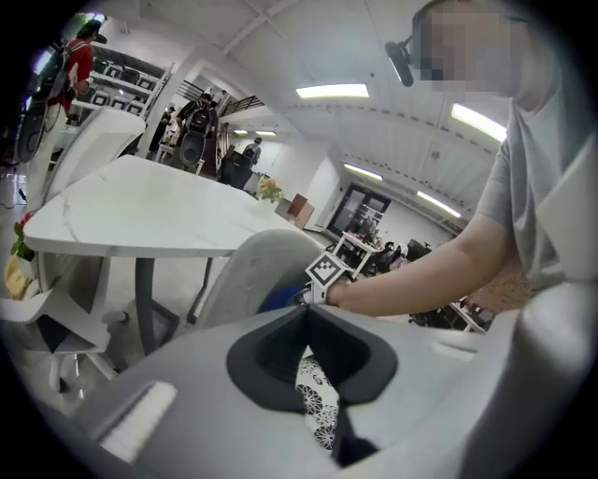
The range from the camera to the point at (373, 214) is 4643 millimetres.
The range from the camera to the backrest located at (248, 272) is 220 millimetres.
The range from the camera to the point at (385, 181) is 3982 millimetres.
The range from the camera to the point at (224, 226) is 270 millimetres.
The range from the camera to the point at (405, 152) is 2314 millimetres.
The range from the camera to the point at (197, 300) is 754 millimetres.
